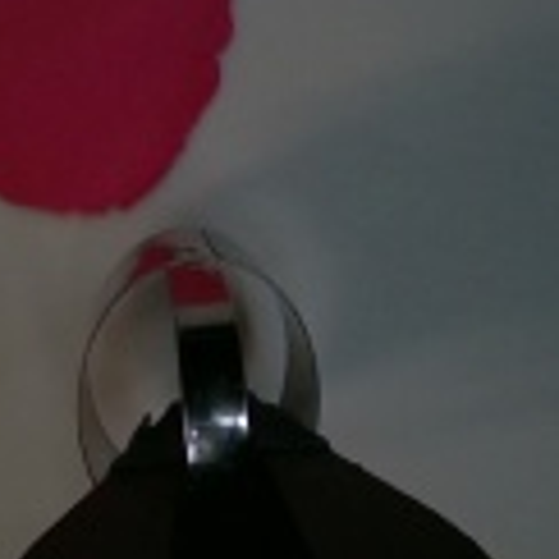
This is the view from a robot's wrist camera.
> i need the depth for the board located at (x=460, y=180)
21 centimeters.
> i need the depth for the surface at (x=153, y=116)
19 centimeters.
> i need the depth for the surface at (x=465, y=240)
22 centimeters.
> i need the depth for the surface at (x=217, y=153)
20 centimeters.
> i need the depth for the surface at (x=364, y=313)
21 centimeters.
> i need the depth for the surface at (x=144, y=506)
10 centimeters.
